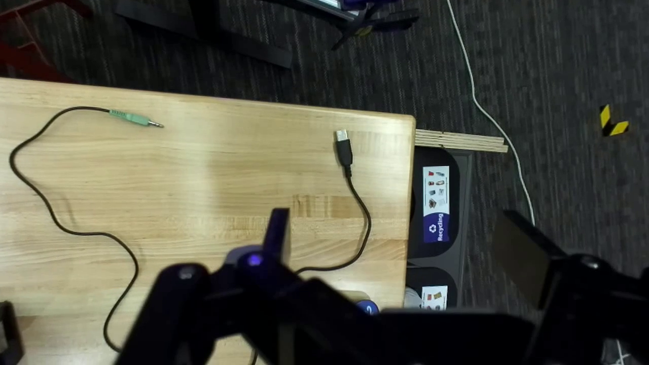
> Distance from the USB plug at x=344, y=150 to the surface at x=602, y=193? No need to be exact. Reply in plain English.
Taking depth into account, the surface at x=602, y=193 and the USB plug at x=344, y=150 are 1.9m apart.
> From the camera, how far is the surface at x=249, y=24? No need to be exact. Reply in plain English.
The surface at x=249, y=24 sits 1.4m from the camera.
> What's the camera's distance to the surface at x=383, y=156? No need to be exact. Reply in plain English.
In this image, the depth of the surface at x=383, y=156 is roughly 0.5m.
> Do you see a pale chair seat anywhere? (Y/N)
N.
